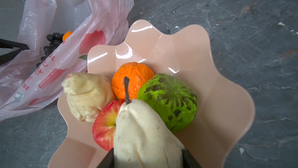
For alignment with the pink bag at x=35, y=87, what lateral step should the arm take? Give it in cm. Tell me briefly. Laterally, the pink bag at x=35, y=87 lies away from the gripper tips by 21.7 cm left.
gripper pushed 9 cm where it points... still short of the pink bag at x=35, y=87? yes
